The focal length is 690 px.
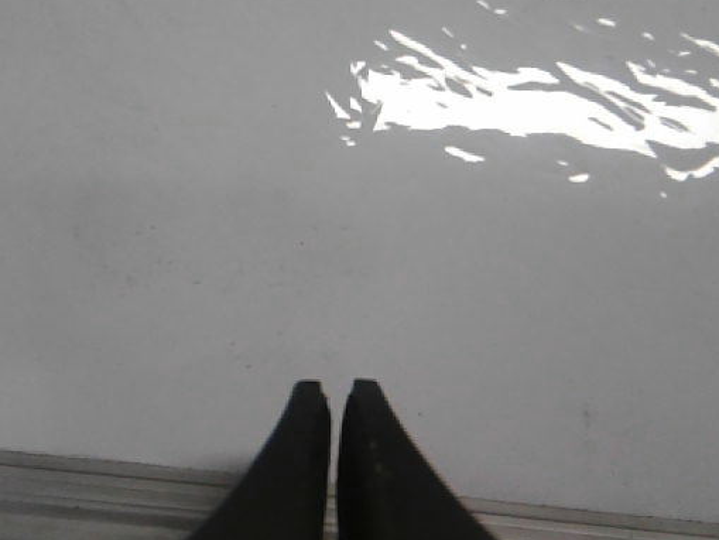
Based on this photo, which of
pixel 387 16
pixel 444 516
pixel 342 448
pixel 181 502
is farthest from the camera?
pixel 387 16

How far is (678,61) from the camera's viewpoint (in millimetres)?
170

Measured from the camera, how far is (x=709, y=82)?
0.170 metres

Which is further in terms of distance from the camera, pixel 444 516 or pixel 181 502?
pixel 181 502

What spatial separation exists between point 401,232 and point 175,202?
51 millimetres

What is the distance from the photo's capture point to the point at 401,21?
0.542ft

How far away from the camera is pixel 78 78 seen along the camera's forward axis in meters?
0.157

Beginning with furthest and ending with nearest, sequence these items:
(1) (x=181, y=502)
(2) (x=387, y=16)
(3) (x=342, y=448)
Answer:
1. (2) (x=387, y=16)
2. (1) (x=181, y=502)
3. (3) (x=342, y=448)

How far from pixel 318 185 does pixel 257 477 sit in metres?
0.086

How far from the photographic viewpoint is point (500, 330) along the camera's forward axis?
157 millimetres

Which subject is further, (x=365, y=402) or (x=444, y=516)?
(x=365, y=402)

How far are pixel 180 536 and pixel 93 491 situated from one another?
20 mm

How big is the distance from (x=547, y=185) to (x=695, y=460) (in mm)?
67

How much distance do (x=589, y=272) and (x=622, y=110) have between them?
0.132 ft

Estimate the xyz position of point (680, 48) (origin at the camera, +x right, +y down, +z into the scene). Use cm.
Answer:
(7.8, -5.4, 17.0)

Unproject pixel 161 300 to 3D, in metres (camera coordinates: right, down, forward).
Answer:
(-0.043, 0.007, 0.151)

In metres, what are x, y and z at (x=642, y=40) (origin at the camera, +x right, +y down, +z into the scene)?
(0.068, -0.056, 0.170)

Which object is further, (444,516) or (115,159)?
(115,159)

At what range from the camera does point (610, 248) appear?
6.35 inches

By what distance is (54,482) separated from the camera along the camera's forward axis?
14.4 centimetres

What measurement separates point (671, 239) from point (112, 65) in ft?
0.442

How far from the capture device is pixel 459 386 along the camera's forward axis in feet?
0.506

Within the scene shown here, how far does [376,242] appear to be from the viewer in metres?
0.157
